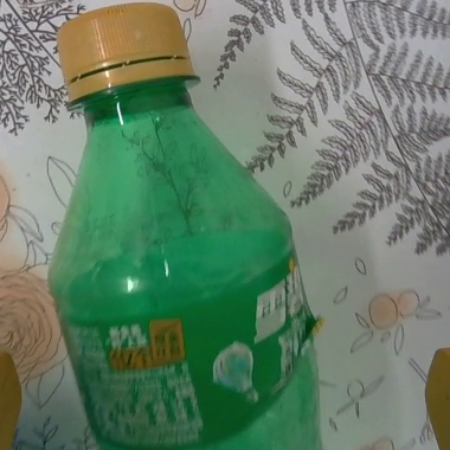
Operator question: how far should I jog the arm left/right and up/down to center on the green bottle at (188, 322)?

I'd say 0.7 cm to the left and 1.1 cm up.

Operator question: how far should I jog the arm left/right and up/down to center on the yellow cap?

I'd say 2.2 cm to the left and 5.8 cm up.

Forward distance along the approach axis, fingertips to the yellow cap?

Approx. 3.5 cm.

